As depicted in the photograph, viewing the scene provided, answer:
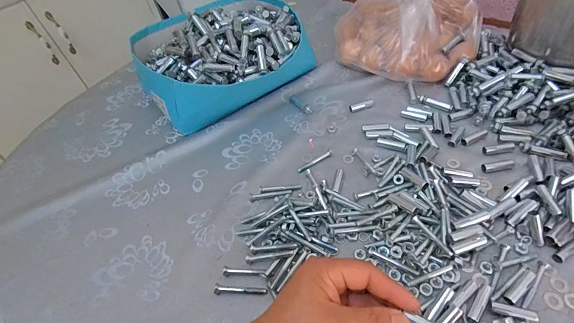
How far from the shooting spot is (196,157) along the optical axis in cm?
49.1

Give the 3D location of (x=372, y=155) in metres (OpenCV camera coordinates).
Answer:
(0.121, -0.008, 0.444)

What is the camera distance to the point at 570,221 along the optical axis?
335 mm

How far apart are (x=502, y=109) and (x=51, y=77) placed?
1355 mm

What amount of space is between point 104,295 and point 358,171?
33.6 centimetres

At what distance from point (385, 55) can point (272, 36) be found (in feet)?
0.63

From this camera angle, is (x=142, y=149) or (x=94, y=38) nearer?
(x=142, y=149)

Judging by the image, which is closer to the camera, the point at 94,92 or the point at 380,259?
the point at 380,259

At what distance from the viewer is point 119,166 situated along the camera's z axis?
0.49 meters

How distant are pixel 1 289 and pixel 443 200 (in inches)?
20.61

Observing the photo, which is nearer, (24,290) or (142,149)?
(24,290)

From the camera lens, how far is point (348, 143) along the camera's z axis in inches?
18.50

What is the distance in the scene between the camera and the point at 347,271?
25.4 centimetres

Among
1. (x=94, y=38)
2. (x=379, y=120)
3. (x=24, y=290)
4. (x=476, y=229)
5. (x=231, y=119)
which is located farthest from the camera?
(x=94, y=38)

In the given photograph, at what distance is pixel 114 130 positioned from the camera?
558 millimetres

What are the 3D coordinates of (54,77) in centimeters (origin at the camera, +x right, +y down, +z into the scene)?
(-81.4, -29.6, 117.2)

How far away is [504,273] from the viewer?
1.046ft

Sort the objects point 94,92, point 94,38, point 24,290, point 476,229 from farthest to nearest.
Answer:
1. point 94,38
2. point 94,92
3. point 24,290
4. point 476,229

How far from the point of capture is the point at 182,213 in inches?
16.73

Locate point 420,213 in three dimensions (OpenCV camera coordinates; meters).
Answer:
(0.156, 0.060, 0.361)

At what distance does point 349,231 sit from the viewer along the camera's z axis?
14.54 inches

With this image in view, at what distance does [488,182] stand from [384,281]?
23.8 centimetres

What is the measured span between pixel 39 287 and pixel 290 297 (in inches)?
12.59
